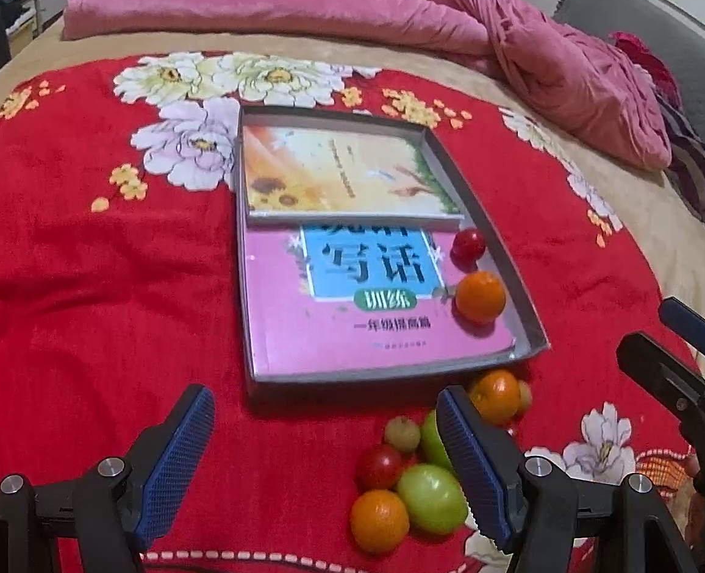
How far off is the spot at pixel 305,138 from the spot at pixel 627,427?
(A) 21.8cm (B) 44.0cm
(B)
Relative to the camera, is the spot at pixel 29,344 farther off than the spot at pixel 305,138?
(A) No (B) Yes
(A)
Could you estimate how far the spot at pixel 86,160 is from the camera?
(A) 14.8cm (B) 27.8cm
(B)
Given the spot at pixel 193,501 and the spot at pixel 627,427, return the one farther from the camera.
(A) the spot at pixel 627,427 (B) the spot at pixel 193,501
(A)
How far does the camera sit from the spot at pixel 530,511?
(A) 3.1cm (B) 1.5cm (C) 6.3cm
(C)
